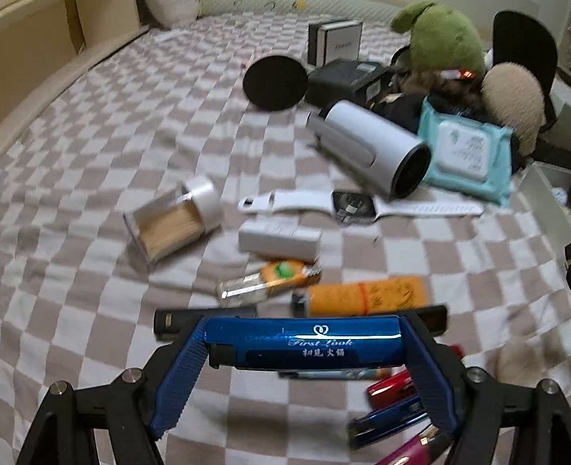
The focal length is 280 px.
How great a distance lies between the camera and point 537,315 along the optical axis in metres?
0.185

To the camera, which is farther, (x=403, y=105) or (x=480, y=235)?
(x=403, y=105)

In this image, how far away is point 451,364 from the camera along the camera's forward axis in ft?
0.225

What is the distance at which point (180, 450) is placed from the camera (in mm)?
132

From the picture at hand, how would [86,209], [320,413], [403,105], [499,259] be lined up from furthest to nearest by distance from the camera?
[403,105] → [86,209] → [499,259] → [320,413]

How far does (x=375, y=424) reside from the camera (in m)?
0.140

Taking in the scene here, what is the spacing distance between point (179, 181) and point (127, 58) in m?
0.557

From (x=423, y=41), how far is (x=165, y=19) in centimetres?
82.8

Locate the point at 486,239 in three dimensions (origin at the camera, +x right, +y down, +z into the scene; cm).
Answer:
(21.1, 0.5, 24.4)

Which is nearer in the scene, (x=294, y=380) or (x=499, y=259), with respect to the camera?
(x=294, y=380)

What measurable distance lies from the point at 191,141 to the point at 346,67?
0.264 m

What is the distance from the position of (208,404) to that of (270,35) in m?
0.830

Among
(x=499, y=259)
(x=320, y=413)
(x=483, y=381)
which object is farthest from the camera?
(x=499, y=259)

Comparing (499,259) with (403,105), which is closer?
(499,259)

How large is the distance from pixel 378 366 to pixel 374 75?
0.399 meters

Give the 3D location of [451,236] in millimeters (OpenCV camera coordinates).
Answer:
(165, 3, 248)

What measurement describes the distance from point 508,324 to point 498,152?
0.691 feet

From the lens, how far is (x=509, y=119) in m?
0.296

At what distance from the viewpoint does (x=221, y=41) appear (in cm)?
61.2

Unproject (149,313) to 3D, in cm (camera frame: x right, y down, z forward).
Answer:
(-10.6, 6.2, 19.5)

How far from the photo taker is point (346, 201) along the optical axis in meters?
0.267

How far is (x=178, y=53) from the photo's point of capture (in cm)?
55.2

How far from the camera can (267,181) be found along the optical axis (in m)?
0.295
